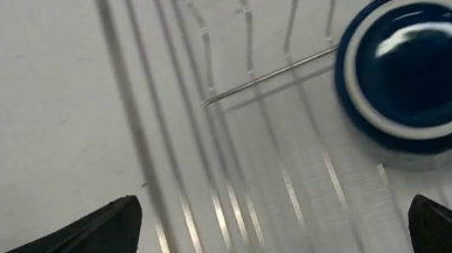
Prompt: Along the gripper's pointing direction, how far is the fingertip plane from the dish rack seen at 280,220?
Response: 8.8 cm

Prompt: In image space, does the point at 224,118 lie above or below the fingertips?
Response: Above

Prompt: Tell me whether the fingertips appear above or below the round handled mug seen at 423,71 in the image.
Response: Below

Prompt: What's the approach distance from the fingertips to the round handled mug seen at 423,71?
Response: 8.1 cm

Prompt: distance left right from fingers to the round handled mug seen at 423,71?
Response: Right: 7.0 cm

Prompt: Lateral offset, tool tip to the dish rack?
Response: Right: 0.5 cm

